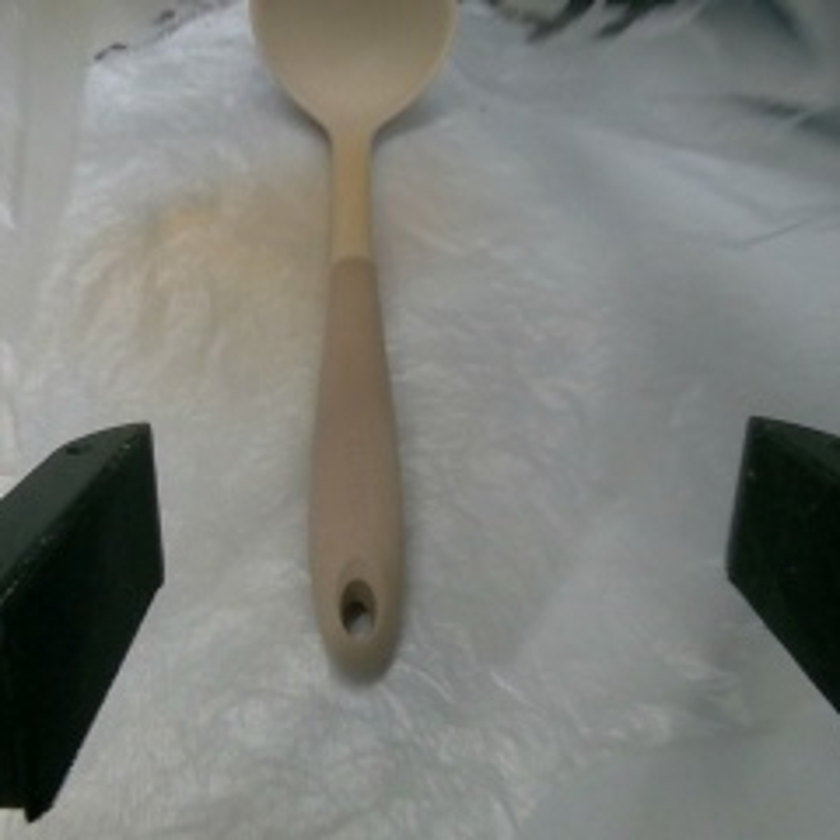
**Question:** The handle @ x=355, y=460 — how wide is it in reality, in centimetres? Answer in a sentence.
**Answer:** In reality, the handle @ x=355, y=460 is 2.1 centimetres wide.

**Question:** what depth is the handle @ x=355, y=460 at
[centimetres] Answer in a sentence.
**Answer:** The z-distance from the camera to the handle @ x=355, y=460 is 19.3 centimetres.

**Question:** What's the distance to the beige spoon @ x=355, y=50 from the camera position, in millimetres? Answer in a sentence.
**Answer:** Measured from the camera, the beige spoon @ x=355, y=50 is 311 millimetres away.

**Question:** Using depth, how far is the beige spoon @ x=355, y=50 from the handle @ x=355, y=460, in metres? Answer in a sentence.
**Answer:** In the real scene, the beige spoon @ x=355, y=50 and the handle @ x=355, y=460 are separated by 0.200 metres, point to point.

